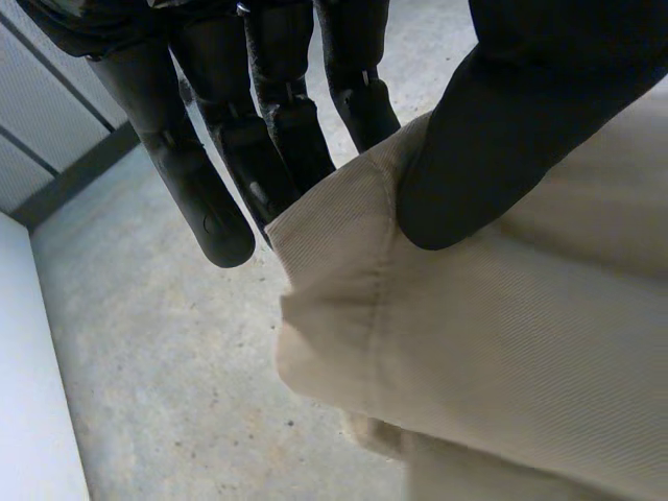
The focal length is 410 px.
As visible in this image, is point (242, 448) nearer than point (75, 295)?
Yes

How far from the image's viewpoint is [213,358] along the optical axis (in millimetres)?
675

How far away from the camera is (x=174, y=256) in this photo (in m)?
0.872

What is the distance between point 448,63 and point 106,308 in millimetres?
909

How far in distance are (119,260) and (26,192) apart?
1.535ft

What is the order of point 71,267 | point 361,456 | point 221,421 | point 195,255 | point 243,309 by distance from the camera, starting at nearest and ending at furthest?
point 361,456
point 221,421
point 243,309
point 195,255
point 71,267

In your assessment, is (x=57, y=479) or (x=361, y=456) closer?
(x=361, y=456)

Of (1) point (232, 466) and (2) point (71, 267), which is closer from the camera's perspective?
(1) point (232, 466)

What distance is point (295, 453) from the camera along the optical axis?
0.533 metres

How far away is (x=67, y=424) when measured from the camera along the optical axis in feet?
2.312

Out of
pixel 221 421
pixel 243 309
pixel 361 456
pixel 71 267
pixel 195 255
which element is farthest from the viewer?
pixel 71 267

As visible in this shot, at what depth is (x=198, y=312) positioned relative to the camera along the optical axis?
74.8 cm

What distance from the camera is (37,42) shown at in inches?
40.17

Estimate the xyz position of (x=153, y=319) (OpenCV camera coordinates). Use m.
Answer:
(-0.347, 0.127, 0.783)

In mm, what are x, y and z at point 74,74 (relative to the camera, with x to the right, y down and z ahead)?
(-708, -488, 1103)

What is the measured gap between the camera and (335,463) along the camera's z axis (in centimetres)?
50.6

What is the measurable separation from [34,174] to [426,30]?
3.708ft

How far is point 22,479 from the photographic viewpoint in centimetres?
56.2

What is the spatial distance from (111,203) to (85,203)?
0.404ft

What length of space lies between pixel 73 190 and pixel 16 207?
0.149 metres

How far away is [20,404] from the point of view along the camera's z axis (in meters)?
0.666

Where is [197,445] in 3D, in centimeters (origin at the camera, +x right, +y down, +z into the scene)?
(-20.0, 27.9, 59.4)

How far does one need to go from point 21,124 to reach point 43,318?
21.38 inches
